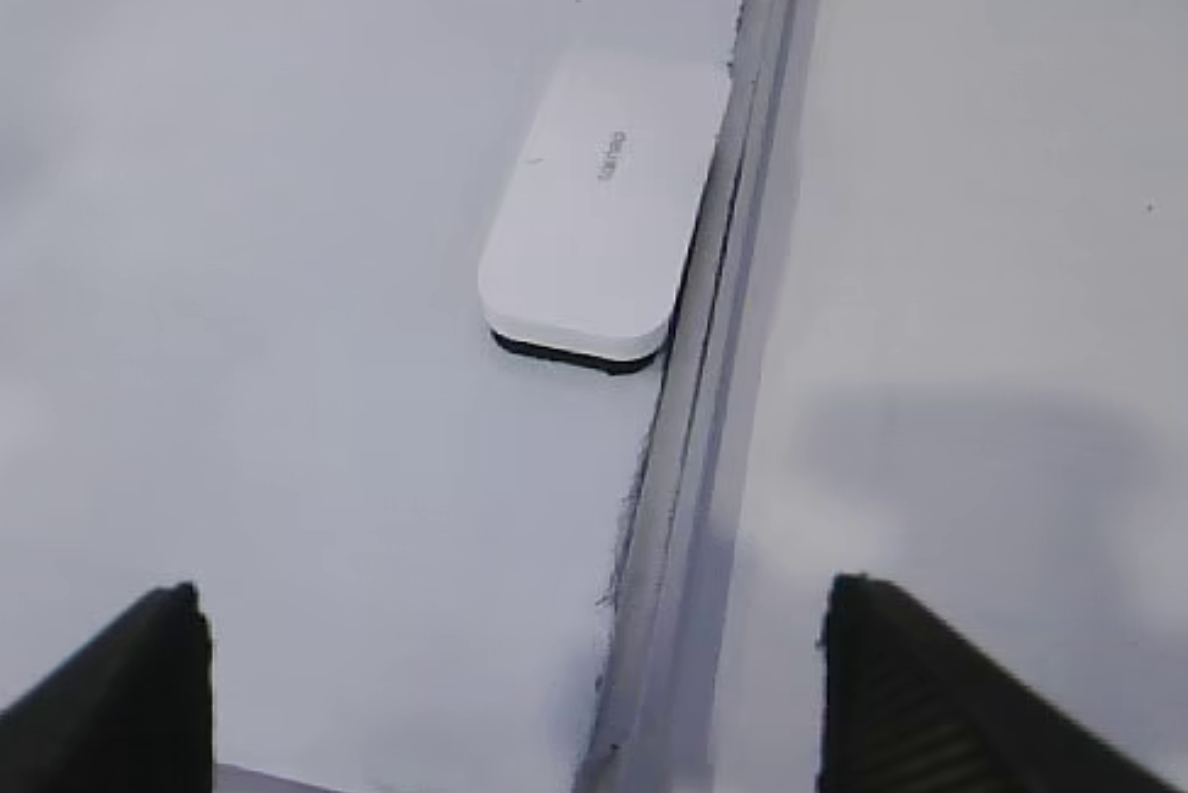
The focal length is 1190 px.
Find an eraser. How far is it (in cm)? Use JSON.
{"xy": [601, 211], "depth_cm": 38.0}
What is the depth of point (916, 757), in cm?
9.7
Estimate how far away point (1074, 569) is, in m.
0.34
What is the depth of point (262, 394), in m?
0.38
